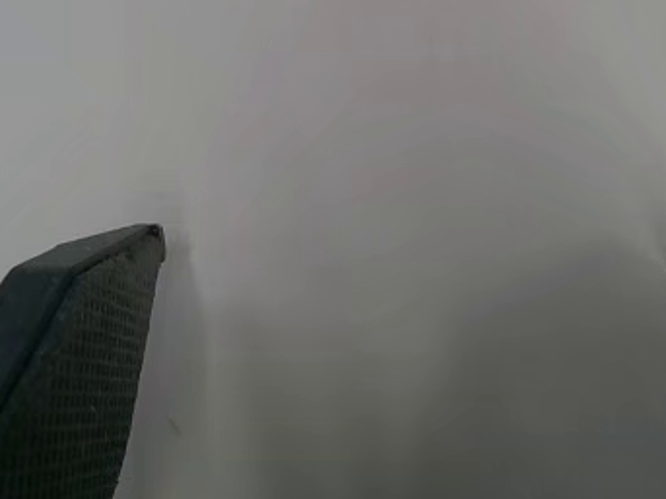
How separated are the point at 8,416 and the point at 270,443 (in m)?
0.041

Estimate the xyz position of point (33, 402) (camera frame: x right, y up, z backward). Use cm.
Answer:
(-2.5, -1.3, -6.6)

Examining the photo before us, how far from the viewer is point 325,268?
0.355ft

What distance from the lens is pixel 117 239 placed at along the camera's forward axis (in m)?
0.088

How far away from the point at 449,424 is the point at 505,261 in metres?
0.025

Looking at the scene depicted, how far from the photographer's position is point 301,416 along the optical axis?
3.89 inches

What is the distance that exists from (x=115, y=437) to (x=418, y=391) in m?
0.038

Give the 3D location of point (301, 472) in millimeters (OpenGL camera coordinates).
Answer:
(-4, -27, -96)

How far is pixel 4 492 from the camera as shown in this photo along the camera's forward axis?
62 millimetres

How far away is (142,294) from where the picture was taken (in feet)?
0.291

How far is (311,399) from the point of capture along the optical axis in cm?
10.0

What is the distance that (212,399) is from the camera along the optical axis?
100mm

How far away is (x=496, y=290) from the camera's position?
0.346 ft

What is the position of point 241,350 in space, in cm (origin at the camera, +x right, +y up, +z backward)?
(-1.2, -1.3, -10.3)

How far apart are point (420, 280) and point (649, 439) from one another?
3.5cm

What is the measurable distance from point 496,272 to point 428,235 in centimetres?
1.1

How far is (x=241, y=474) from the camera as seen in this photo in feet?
0.314
